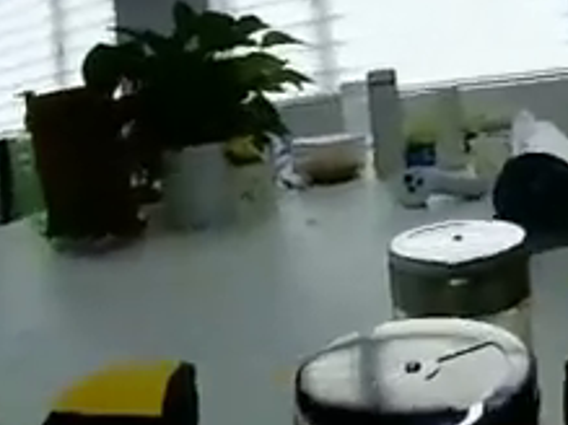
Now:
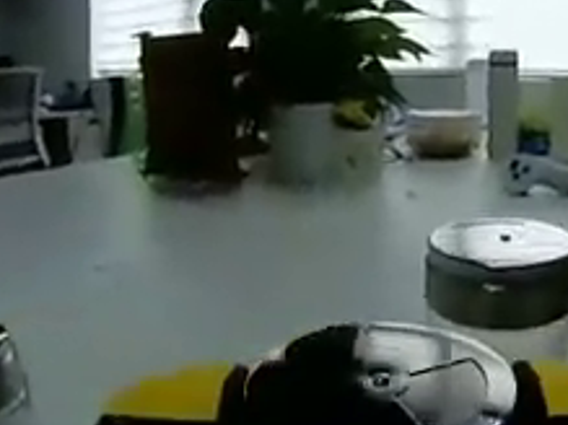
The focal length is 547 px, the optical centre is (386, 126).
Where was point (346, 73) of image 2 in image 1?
[231, 111]
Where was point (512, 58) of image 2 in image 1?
[389, 76]
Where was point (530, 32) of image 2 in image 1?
[399, 50]
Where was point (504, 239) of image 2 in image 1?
[456, 239]
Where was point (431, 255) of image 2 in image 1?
[395, 261]
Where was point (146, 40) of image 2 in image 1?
[31, 99]
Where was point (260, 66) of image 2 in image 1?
[146, 113]
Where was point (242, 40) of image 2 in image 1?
[126, 89]
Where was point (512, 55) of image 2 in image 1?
[389, 74]
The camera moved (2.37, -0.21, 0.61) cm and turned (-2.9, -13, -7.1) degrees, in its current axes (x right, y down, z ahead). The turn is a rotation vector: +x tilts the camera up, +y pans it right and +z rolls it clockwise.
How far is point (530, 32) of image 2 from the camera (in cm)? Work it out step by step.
In image 1: (399, 50)
Lens distortion: small
Without the rotation = (399, 50) rotated by (2.9, 13, 7.1) degrees = (538, 29)
Disparity in x = 538 - 530 = 8 px, too small to triangulate
Depth: about 235.4 cm
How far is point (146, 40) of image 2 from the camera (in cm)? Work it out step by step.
In image 1: (31, 99)
Lens distortion: too large to triangulate
Depth: about 93.1 cm
